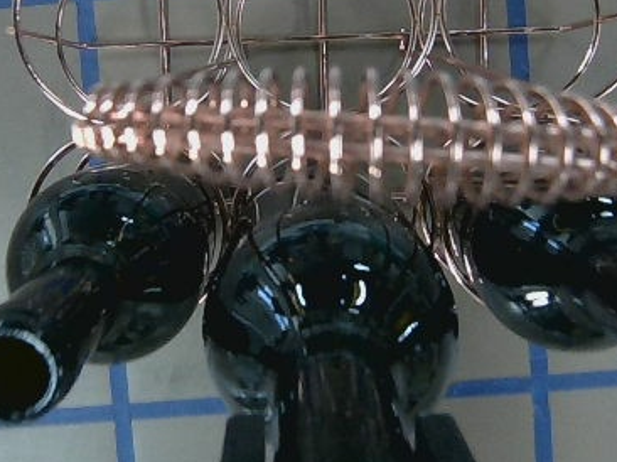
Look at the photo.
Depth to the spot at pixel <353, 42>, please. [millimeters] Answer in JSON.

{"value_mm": 424}

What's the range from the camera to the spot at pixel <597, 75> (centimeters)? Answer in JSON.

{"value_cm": 42.6}

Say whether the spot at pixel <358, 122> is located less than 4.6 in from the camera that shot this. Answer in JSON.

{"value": false}

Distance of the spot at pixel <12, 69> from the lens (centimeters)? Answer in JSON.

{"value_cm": 42.5}

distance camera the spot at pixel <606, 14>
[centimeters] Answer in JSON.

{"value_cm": 42.2}

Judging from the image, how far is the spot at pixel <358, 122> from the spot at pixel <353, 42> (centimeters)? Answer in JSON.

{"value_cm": 21.3}

